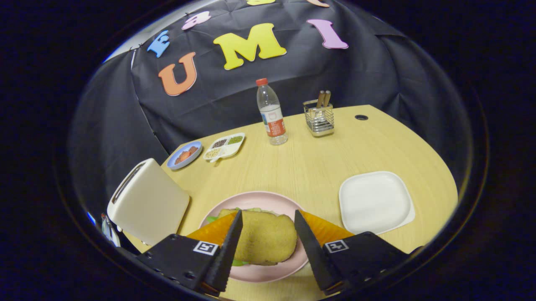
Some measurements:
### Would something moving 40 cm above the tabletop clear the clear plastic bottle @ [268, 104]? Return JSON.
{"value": true}

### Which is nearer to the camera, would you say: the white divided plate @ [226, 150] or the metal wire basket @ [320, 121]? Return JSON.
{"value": "metal wire basket"}

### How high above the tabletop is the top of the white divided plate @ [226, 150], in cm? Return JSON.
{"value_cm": 1.9}

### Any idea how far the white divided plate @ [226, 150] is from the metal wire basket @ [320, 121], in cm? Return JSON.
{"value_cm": 33.5}

